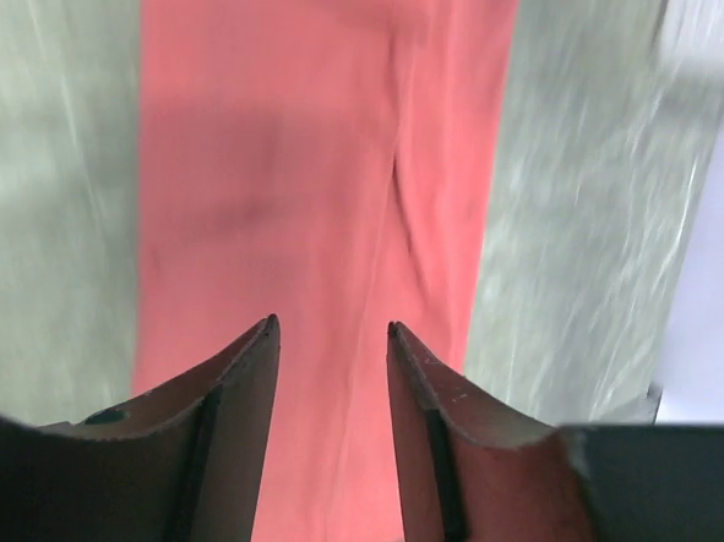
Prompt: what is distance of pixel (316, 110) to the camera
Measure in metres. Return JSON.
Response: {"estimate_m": 0.251}

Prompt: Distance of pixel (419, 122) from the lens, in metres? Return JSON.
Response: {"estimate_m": 0.292}

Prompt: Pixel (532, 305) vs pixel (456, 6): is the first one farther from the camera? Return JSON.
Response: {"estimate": true}

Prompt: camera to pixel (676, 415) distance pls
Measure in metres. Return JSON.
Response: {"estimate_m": 0.653}

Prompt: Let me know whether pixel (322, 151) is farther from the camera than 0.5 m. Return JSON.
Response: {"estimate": false}

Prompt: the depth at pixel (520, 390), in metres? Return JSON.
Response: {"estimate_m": 0.449}

